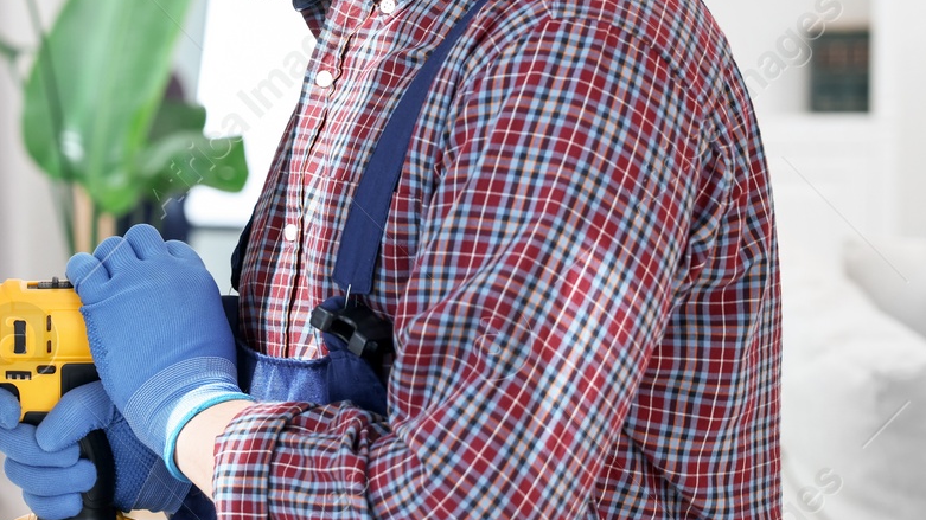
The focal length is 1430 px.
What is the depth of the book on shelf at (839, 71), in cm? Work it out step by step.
Edge pixels: (839, 28), (839, 113)
True size: about 25.5 cm
Apparent size = 113 - 28 = 85 px
Depth = focal length * true size / apparent size = 1430 * 25.5 / 85 = 429.0 cm
